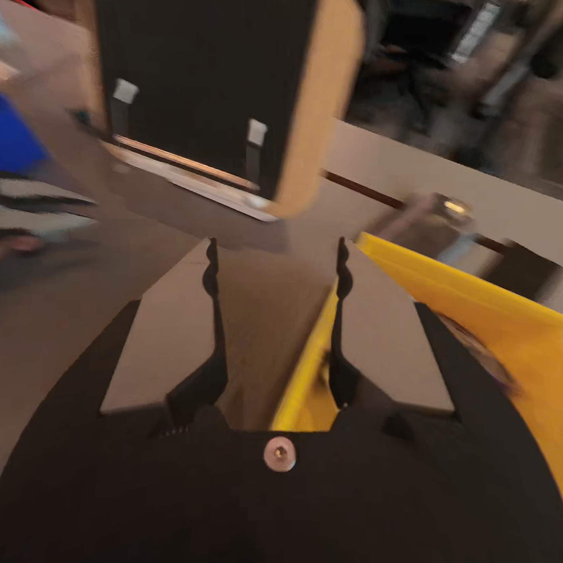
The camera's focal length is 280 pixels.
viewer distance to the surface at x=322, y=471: 50mm
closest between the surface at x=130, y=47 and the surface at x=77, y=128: The surface at x=130, y=47
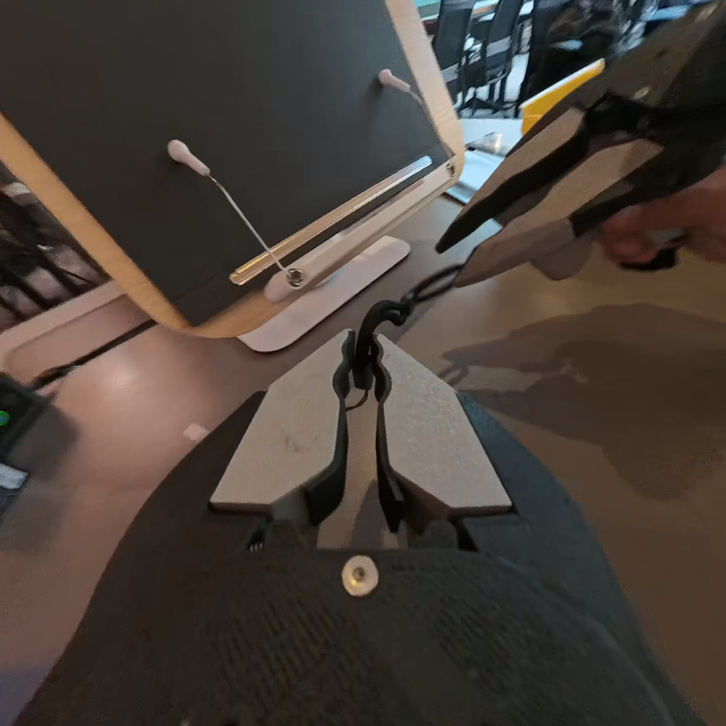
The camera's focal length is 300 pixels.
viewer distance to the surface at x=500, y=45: 2877mm
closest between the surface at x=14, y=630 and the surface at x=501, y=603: The surface at x=501, y=603
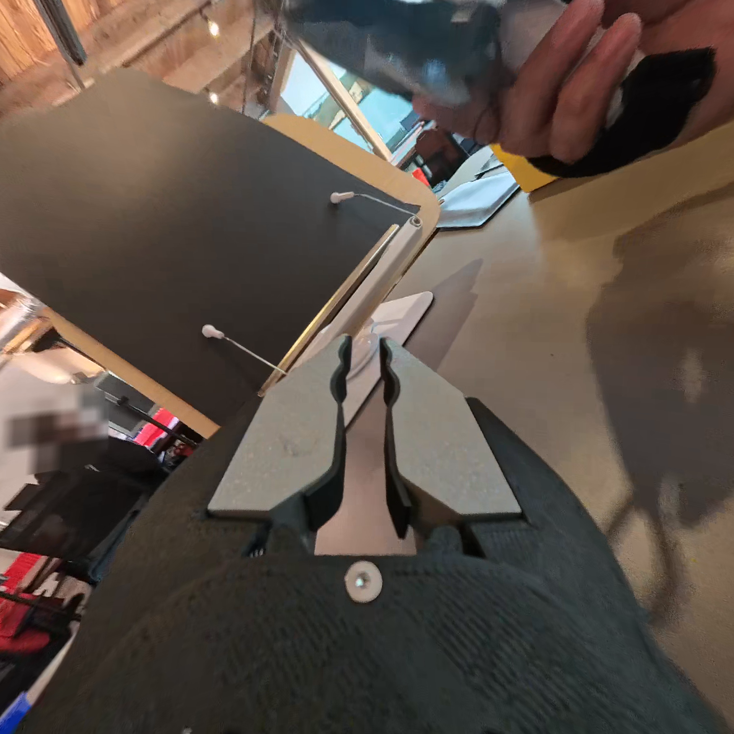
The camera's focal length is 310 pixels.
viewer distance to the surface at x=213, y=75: 4283mm
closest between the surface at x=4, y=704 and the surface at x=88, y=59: The surface at x=4, y=704
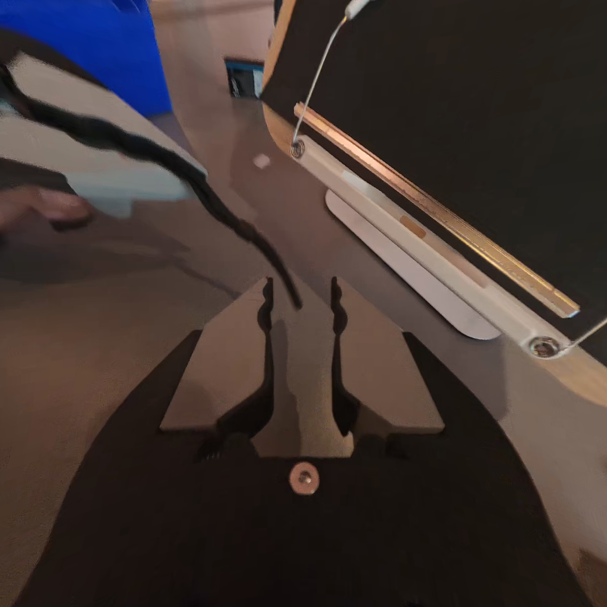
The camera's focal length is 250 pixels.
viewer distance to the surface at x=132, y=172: 142mm
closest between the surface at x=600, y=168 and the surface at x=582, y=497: The surface at x=600, y=168
